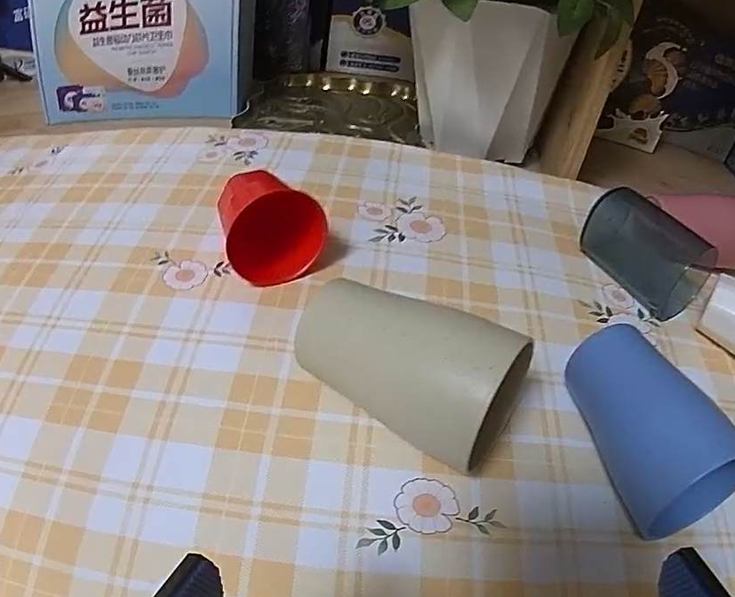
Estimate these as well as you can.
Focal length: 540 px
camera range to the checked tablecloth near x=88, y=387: 28.2 centimeters
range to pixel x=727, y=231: 40.0 centimeters
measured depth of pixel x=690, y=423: 21.6 centimeters
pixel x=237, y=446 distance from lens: 26.4 centimeters
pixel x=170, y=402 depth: 28.0 centimeters
